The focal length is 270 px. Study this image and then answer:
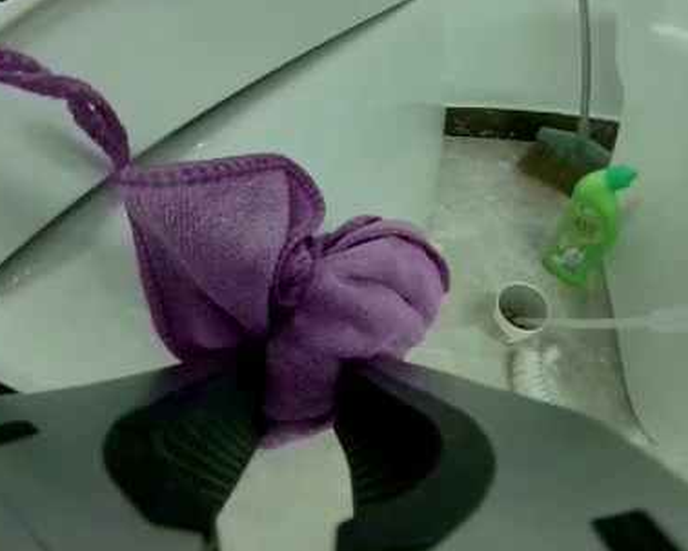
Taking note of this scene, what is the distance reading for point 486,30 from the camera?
1.554 ft

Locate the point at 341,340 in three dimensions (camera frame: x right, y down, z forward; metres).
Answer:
(-0.001, 0.023, 0.097)

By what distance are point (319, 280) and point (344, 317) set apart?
0.051 ft

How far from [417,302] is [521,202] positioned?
613 millimetres

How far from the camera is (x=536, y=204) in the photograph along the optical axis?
556 millimetres

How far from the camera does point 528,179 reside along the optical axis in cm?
59.7

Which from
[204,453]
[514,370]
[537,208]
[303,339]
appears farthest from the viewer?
[537,208]

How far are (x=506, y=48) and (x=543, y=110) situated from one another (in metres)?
0.19

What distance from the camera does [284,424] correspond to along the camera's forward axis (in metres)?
0.11

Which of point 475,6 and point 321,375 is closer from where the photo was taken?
point 321,375

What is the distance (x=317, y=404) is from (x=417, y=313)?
0.169 feet

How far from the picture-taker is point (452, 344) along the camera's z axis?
0.45 m

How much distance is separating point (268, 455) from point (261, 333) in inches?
16.83

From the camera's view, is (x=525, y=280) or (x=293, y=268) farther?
(x=525, y=280)

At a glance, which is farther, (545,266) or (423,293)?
(545,266)

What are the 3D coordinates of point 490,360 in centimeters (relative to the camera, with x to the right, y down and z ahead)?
(23.2, 14.0, 42.6)

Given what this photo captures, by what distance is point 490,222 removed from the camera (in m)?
0.56

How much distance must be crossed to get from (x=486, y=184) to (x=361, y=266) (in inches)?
25.71

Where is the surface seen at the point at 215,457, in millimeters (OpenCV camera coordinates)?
(-37, 58, 75)

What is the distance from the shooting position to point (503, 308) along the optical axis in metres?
0.42

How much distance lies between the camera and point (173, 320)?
0.09 meters

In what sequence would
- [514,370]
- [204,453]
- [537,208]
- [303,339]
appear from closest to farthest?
[204,453]
[303,339]
[514,370]
[537,208]

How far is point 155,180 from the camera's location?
0.06m
